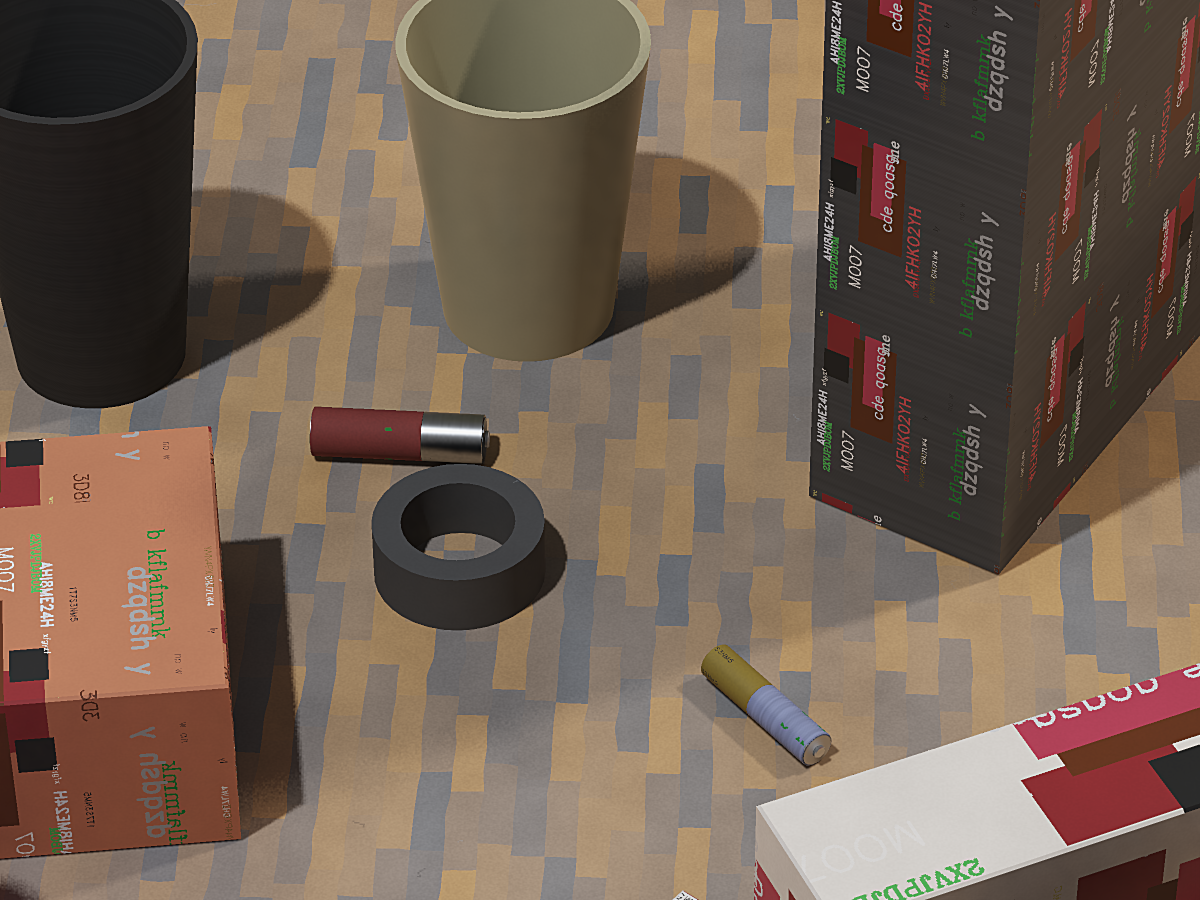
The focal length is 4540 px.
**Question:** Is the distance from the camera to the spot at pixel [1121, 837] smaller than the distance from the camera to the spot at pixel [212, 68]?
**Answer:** Yes

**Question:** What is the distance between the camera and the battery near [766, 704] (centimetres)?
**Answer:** About 122 cm

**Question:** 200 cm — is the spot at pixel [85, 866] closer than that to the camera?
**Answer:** Yes

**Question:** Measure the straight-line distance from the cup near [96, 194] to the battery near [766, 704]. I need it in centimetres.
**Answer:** About 24 cm

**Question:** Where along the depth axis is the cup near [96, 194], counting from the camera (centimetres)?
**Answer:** About 127 cm

